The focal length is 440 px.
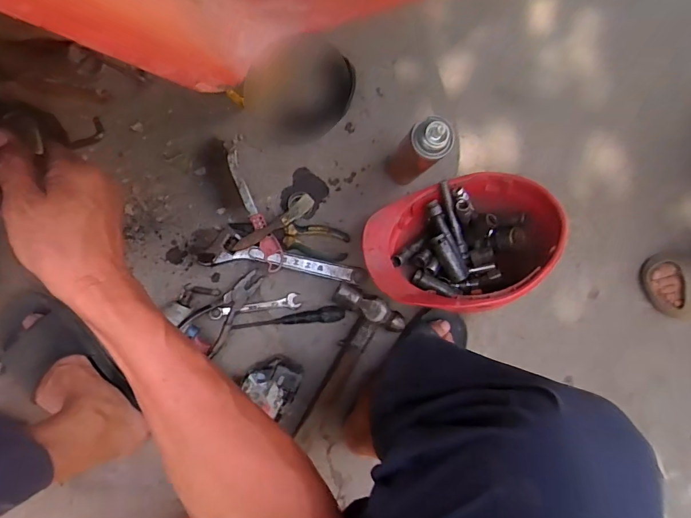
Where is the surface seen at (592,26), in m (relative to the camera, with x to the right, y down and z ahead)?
(0.429, -0.404, 0.758)

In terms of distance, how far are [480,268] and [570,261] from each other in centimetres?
19.3

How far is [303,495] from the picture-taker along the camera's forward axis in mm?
314

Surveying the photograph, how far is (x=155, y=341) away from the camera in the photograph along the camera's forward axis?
0.32 meters

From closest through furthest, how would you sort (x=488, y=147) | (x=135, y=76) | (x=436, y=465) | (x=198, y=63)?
(x=198, y=63) < (x=436, y=465) < (x=135, y=76) < (x=488, y=147)

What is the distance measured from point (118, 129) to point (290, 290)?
1.234ft

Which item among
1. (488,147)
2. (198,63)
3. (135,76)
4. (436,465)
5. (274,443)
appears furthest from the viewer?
(488,147)

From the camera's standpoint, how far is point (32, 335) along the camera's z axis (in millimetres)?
634

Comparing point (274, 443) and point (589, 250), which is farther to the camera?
point (589, 250)

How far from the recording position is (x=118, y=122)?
27.47 inches

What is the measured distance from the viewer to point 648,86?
882 mm

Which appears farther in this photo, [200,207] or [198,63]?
[200,207]

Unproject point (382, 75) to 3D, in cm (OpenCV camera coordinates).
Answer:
(6.4, -31.3, 74.6)

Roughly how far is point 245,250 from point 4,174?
40.5 centimetres

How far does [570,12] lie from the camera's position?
0.76m

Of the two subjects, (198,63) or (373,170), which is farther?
(373,170)

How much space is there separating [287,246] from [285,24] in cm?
55.4

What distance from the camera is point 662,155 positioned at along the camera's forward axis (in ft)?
2.79

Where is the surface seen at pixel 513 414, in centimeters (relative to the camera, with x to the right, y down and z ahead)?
(10.0, 9.3, 26.0)

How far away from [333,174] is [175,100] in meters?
0.28

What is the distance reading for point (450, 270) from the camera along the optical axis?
673 millimetres

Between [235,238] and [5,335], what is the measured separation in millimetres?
357

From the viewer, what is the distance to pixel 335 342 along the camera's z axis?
73.1 cm
